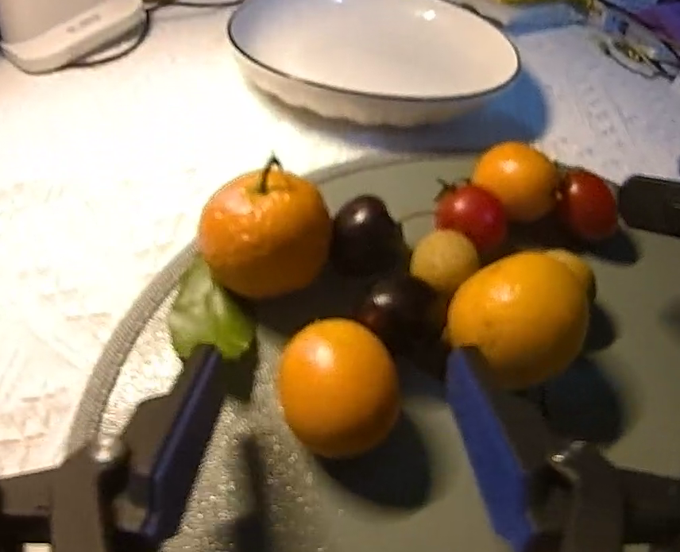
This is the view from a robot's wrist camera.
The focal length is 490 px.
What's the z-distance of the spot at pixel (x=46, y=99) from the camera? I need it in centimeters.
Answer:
23.9 cm.
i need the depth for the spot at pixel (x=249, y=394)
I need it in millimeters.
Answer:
143 mm.
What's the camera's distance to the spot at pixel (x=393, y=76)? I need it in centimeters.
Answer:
27.2 cm.
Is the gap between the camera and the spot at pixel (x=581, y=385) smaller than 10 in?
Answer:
Yep.
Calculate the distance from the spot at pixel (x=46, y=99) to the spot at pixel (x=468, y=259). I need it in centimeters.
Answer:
25.3 cm.
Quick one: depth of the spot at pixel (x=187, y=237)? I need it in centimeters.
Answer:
18.4 cm.
